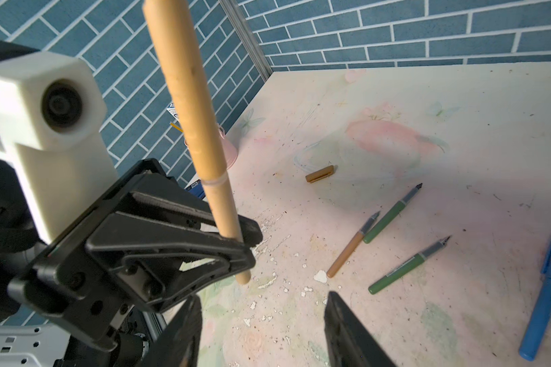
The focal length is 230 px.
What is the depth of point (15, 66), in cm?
8.3
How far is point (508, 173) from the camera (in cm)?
30.8
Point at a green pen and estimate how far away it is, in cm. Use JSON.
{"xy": [420, 256], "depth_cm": 30.0}
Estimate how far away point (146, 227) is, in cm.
11.2
